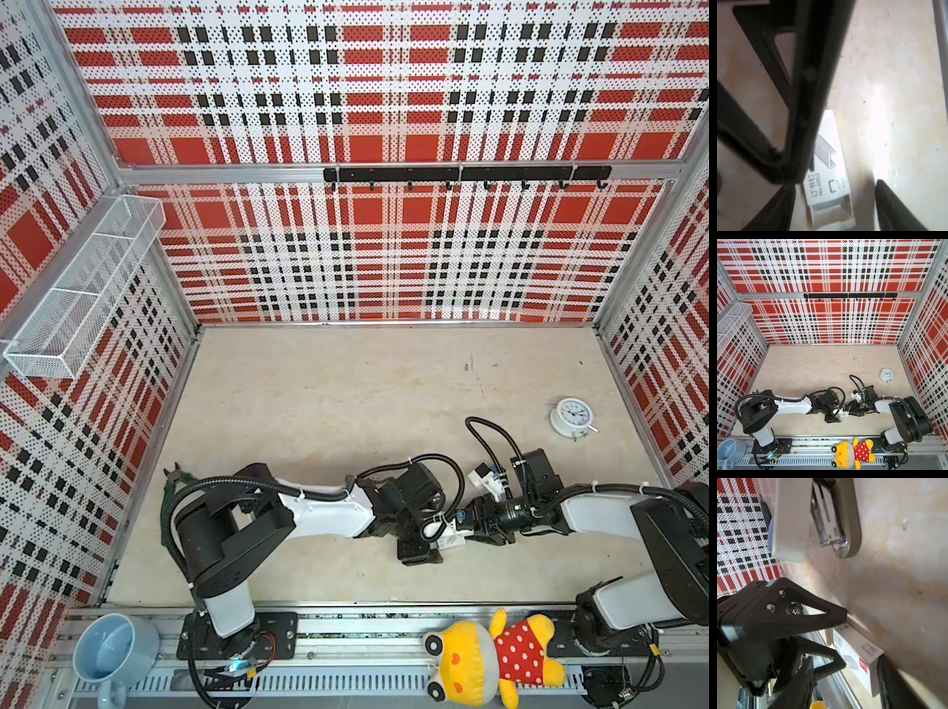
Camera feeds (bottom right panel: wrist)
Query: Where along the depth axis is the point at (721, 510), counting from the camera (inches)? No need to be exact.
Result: Its depth is about 22 in.
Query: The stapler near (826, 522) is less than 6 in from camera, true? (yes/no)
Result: yes
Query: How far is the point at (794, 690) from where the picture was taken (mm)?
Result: About 69 mm from the camera.
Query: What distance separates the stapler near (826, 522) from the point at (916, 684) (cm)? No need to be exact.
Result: The distance is about 10 cm.
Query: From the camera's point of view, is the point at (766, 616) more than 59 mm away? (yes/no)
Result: yes
